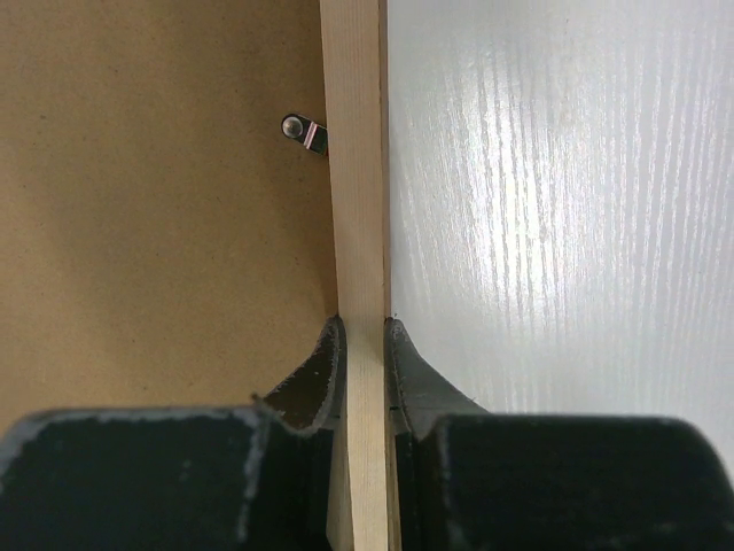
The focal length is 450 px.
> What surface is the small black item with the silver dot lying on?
It is lying on the flat brown surface to the left of the wooden strip.
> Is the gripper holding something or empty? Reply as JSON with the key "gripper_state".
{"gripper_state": "holding something"}
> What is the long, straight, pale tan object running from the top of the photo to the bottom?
It is a long strip of light-coloured wood.
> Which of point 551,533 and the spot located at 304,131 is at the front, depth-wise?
point 551,533
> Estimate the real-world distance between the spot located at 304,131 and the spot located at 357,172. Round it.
1 inch
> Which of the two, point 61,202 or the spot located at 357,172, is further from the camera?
point 61,202
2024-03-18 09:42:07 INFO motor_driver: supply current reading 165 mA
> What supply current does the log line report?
165 mA
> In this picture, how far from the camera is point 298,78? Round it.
6 inches
